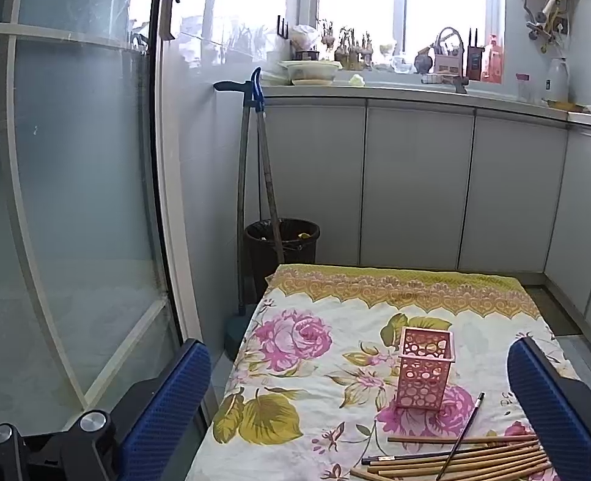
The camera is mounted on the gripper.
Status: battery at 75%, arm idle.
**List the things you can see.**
A pink holder, thin sticks, a floral tablecloth, a black bin, long-handled tools, grey cabinets, a glass-paneled door, a window and gripper fingers.

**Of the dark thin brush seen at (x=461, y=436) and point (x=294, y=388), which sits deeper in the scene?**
point (x=294, y=388)

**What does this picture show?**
It shows a gripper's view of a flower-patterned table in a kitchen, with a pink holder and a bunch of thin sticks on it.

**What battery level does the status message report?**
75%

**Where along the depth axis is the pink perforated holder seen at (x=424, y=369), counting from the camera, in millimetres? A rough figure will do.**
471mm

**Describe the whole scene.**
A table covered with a floral cloth stands in a kitchen, with a pink perforated holder and several thin sticks on it. Behind it are grey cabinets, a cluttered counter under a bright window, and a black bin with long-handled tools beside it. A glass-paneled door is on the left, and dark blue gripper fingers show at the lower edges.

